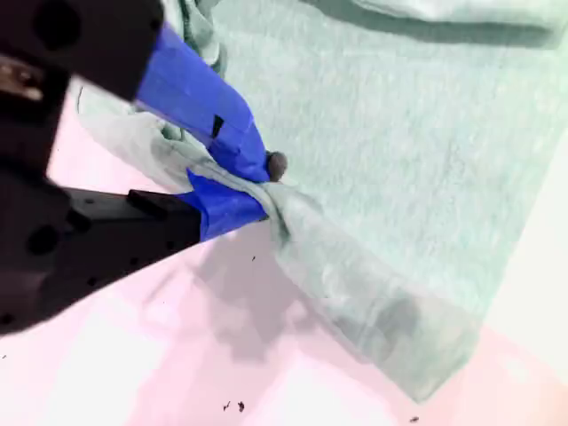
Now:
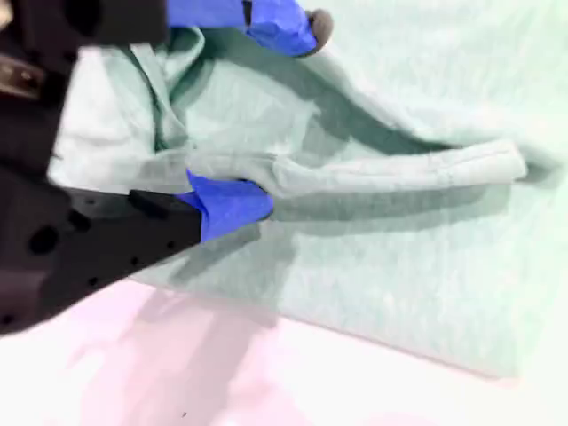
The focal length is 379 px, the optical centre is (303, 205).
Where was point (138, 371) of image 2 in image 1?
[202, 254]
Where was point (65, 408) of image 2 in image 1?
[149, 290]
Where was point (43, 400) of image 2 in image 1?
[131, 286]
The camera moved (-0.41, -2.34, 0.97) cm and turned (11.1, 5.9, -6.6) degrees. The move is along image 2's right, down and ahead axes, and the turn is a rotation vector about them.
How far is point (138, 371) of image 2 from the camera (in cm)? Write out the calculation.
Match in image 1: (202, 254)
Lens distortion: too large to triangulate
Estimated depth ≈ 17.0 cm
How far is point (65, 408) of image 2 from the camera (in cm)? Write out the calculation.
Match in image 1: (149, 290)
Lens distortion: too large to triangulate
Estimated depth ≈ 18.0 cm
